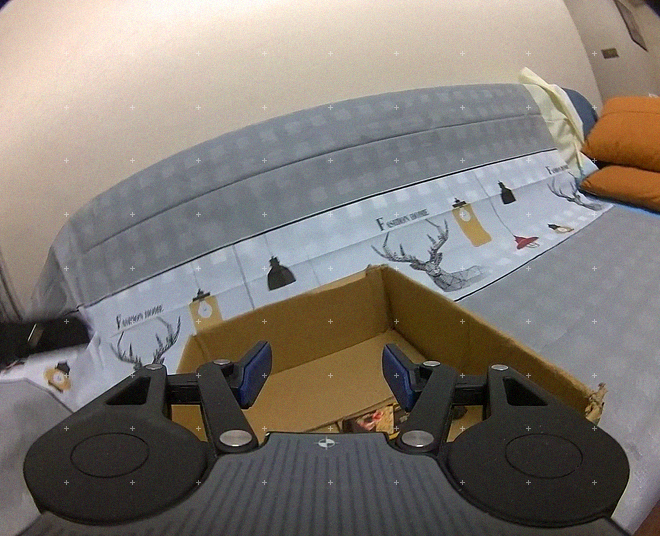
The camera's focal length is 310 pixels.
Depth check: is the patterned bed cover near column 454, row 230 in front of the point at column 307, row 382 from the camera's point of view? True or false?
false
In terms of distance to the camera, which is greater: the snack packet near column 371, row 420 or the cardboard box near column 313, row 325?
cardboard box
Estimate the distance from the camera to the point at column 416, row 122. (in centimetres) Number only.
68.2
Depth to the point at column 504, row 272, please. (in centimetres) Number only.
54.1
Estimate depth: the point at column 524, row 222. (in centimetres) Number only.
66.8
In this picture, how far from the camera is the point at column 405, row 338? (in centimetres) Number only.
40.8
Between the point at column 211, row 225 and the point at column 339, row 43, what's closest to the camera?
point at column 211, row 225
